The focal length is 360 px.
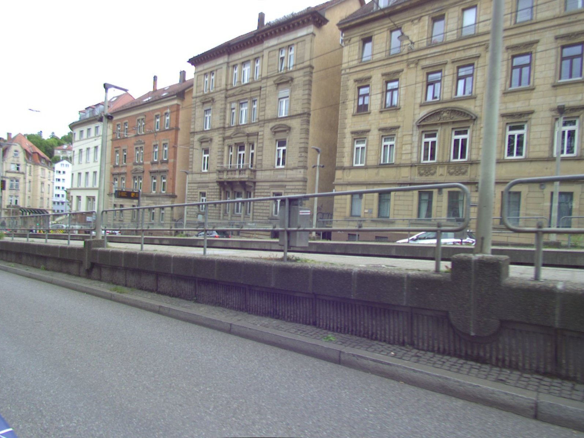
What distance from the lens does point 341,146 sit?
25.8 m

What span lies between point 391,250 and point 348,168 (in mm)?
13849

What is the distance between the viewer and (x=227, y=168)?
1312 inches

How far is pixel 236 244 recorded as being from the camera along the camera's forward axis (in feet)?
54.8

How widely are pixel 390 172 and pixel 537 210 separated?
790 centimetres

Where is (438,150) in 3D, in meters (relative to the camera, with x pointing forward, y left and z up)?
(26.50, -10.26, 4.68)

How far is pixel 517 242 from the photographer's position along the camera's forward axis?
19.6m

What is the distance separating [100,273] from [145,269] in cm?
208

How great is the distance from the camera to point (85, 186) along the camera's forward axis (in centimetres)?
5147

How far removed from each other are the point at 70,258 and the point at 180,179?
1230 inches

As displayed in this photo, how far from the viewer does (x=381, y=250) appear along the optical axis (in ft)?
40.9

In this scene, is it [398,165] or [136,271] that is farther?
[398,165]

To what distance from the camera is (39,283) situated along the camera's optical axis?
8.80 meters

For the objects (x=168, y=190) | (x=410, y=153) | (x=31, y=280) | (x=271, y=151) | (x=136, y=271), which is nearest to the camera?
(x=136, y=271)

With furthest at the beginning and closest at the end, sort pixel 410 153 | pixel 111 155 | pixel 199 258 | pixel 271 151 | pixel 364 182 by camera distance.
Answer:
pixel 111 155, pixel 271 151, pixel 364 182, pixel 410 153, pixel 199 258

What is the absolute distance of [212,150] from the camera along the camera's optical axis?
113 ft

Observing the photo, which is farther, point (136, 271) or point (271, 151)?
point (271, 151)

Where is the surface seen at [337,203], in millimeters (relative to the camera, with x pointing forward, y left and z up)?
(25955, -3171, 1051)

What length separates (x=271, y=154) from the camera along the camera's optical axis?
29.8 metres

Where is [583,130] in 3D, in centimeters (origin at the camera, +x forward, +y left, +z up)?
(1822, -1362, 403)

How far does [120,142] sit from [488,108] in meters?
48.7

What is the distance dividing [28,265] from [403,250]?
12.2 metres

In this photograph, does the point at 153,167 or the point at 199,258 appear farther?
the point at 153,167
